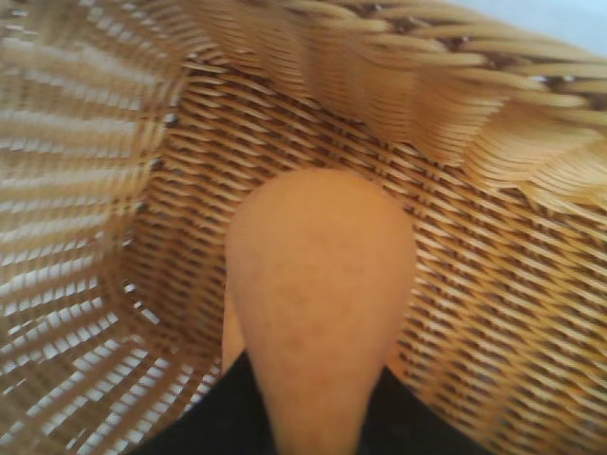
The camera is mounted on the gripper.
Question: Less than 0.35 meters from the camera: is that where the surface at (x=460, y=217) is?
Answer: yes

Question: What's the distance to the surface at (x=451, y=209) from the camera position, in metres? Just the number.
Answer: 0.194

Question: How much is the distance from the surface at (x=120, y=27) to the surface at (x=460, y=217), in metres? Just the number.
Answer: 0.144

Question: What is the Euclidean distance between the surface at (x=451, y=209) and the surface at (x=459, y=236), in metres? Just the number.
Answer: 0.011

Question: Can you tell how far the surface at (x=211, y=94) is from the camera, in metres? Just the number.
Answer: 0.209

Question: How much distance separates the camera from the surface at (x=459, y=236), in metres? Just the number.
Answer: 0.194

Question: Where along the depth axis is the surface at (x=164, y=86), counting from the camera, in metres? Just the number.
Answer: 0.208

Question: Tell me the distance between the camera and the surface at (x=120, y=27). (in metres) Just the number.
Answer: 0.171

